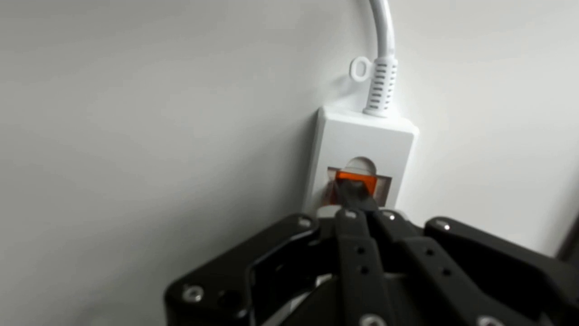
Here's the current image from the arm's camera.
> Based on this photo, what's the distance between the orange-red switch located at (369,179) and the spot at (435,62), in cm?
roughly 7.6 centimetres
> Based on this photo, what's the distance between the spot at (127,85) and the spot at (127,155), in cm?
roughly 4.4 centimetres
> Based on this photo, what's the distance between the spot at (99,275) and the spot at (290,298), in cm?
roughly 19.5 centimetres
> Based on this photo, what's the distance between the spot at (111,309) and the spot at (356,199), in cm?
roughly 22.1 centimetres
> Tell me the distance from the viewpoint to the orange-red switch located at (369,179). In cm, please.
It's roughly 16.9 centimetres from the lens.
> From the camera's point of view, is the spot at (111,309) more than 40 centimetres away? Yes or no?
no
